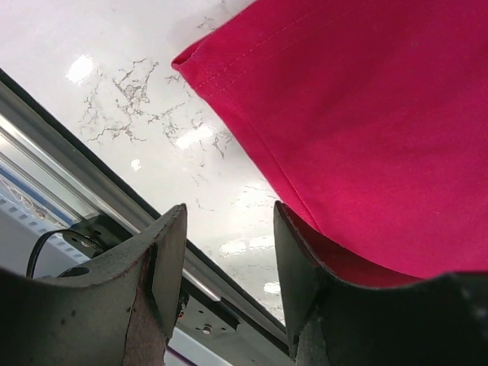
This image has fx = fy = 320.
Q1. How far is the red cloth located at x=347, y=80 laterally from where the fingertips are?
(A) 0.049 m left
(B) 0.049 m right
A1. (B)

